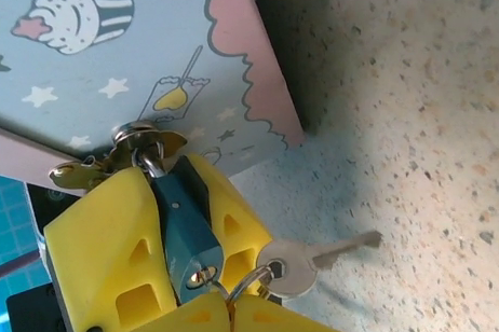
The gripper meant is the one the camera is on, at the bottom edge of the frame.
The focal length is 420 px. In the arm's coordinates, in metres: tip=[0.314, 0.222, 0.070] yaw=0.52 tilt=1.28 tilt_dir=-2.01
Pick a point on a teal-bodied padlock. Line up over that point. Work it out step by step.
Teal-bodied padlock: pixel (188, 237)
Where the gripper would land: (471, 223)
Offset right in the image ≈ -0.018 m
Offset up in the image ≈ 0.006 m (measured parallel to the ground, though from here the point appears below the landing spot)
Image right, in the arm's axes = (cos(yaw), sin(yaw)) = (cos(0.52), sin(0.52)) = (0.868, 0.497)
Image up, in the arm's axes = (-sin(yaw), cos(yaw)) = (-0.497, 0.868)
Move = offset right * image right + offset up * image up = -0.018 * (0.868, 0.497) + 0.006 * (-0.497, 0.868) = (-0.019, -0.004) m
Target = tip + move = (0.314, 0.222) + (-0.019, -0.004) = (0.295, 0.218) m
Length of the move = sqrt((-0.019)^2 + (-0.004)^2) = 0.019 m
Lined up before the move (within 0.02 m)? 0.019 < 0.02, so yes
